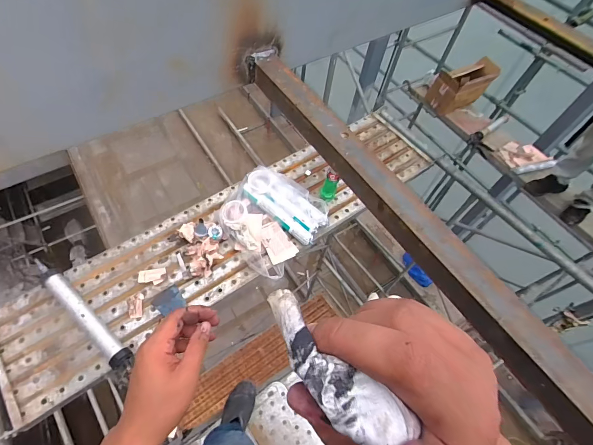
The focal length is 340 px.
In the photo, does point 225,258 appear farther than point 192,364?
Yes

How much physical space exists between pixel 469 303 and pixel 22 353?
3.970 ft

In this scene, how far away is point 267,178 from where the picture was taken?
130.0cm

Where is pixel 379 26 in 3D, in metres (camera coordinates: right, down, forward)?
(0.153, -0.365, 0.647)

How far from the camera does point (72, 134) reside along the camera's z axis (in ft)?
1.408

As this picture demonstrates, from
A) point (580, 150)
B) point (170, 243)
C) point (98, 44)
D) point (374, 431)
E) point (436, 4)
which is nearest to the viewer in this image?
point (374, 431)

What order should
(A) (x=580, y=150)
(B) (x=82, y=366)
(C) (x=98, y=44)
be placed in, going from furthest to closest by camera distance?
(A) (x=580, y=150) > (B) (x=82, y=366) > (C) (x=98, y=44)

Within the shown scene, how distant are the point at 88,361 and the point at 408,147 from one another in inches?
57.71

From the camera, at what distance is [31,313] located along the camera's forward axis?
103.1 centimetres

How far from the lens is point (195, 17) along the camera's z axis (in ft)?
1.363

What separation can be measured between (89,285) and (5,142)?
0.831 metres

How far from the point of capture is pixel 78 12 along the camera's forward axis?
347mm

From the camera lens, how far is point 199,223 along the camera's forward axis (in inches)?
46.71

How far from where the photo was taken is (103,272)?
3.665 feet

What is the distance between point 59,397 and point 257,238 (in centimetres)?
74.8

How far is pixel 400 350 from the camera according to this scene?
0.423 feet

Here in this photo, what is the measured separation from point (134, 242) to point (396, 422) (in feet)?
3.991

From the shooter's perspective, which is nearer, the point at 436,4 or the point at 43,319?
the point at 436,4

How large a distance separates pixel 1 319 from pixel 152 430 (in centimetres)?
104.4

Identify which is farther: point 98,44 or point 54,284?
point 54,284

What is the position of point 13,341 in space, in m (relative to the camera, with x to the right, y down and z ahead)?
(-0.863, 0.361, 0.987)

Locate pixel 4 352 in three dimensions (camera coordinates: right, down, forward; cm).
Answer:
(-87.1, 38.7, 96.5)

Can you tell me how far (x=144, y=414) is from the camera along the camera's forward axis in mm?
333
